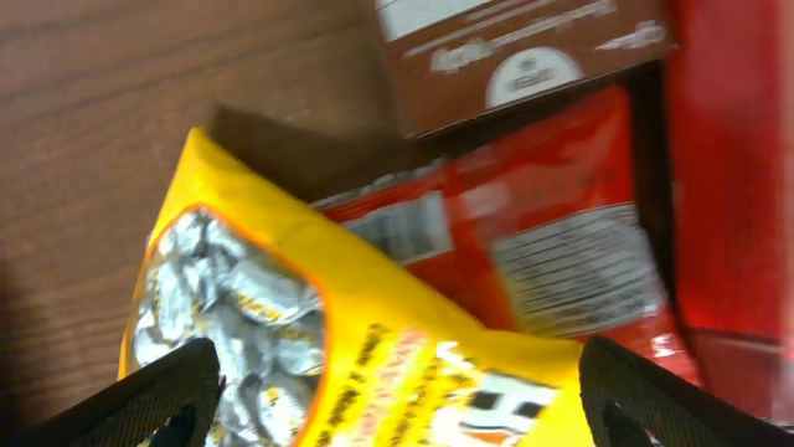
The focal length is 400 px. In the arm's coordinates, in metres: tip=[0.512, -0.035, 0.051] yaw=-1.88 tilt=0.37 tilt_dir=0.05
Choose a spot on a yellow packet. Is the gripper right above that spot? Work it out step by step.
Yellow packet: at (371, 360)
Spot straight below the gripper: (396, 357)
Offset right in the picture ≈ -0.008 m
Offset up in the picture ≈ -0.002 m
Picture right, in the arm's axes = (cos(yaw), sin(yaw)) = (cos(-1.88), sin(-1.88)) = (-0.304, -0.953)
Picture up, in the arm's axes = (-sin(yaw), cos(yaw)) = (0.953, -0.304)
Move = offset right * picture right + offset up * picture up = -0.008 * (-0.304, -0.953) + (-0.002) * (0.953, -0.304) = (0.001, 0.008) m
Target = tip + move = (0.512, -0.035) + (0.001, 0.008) = (0.513, -0.027) m
Length of the move = sqrt(0.001^2 + 0.008^2) = 0.008 m
Lined up (within 0.02 m)? 0.008 < 0.02, so yes
